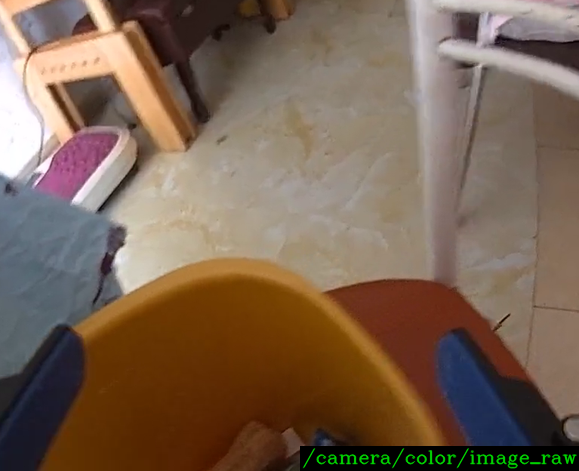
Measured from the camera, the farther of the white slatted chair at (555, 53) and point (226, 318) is the white slatted chair at (555, 53).
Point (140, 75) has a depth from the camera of 1309 millimetres.
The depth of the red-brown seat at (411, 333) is 423 millimetres.
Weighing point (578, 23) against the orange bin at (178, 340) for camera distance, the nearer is point (578, 23).
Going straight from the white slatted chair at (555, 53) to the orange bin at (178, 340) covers 744 millimetres.
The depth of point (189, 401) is 321 millimetres.
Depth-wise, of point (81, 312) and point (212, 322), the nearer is point (212, 322).
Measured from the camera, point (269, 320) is 274 millimetres away.
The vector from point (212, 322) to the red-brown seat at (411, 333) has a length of 220 millimetres.
